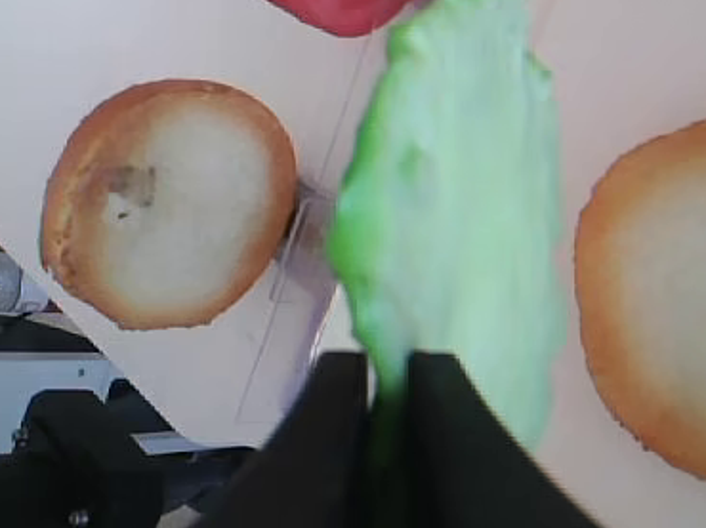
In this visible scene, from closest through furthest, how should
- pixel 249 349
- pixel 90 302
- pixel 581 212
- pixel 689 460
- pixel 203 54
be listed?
pixel 689 460 < pixel 581 212 < pixel 90 302 < pixel 249 349 < pixel 203 54

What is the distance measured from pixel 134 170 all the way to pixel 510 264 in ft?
0.646

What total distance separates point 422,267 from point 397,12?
21.5 centimetres

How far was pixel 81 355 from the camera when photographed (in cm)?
109.9

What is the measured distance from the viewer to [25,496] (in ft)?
1.468

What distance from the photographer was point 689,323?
24.0 cm

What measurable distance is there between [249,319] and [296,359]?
4.3cm

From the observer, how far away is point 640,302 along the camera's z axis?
0.817 feet

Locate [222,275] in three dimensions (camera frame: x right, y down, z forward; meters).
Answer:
(-0.050, 0.004, 0.360)

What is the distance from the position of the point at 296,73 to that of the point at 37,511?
23.7 centimetres

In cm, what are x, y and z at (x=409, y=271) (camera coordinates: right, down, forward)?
(0.8, 0.1, 12.6)

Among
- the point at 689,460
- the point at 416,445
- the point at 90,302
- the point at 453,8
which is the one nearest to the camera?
the point at 416,445

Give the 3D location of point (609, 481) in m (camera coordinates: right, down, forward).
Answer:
(0.073, 0.062, 0.268)

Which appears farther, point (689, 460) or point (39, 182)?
point (39, 182)

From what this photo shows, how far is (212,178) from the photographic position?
0.339 metres

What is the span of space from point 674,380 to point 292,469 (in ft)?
0.583

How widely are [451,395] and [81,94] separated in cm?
45.7

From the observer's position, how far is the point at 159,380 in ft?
1.454

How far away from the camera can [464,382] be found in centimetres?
10.8

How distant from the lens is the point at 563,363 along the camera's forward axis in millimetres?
279

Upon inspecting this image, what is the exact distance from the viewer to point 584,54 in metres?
0.282

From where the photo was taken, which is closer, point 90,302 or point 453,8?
point 453,8

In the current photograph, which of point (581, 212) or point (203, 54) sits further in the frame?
point (203, 54)
